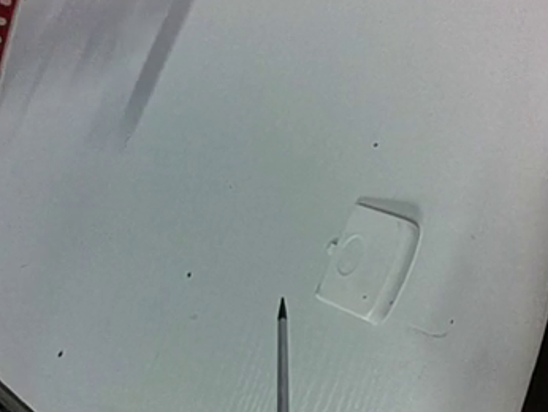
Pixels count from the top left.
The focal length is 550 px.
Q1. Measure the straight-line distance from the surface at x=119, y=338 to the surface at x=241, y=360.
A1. About 84mm.

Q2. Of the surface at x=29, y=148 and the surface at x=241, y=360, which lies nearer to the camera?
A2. The surface at x=241, y=360.

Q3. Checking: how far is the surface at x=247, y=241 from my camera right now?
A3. About 283mm.

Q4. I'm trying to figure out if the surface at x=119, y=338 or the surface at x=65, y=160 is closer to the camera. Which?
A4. The surface at x=119, y=338.

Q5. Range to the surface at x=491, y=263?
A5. About 225mm.

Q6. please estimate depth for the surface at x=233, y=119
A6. About 310mm.

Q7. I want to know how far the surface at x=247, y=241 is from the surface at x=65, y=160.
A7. About 168mm.

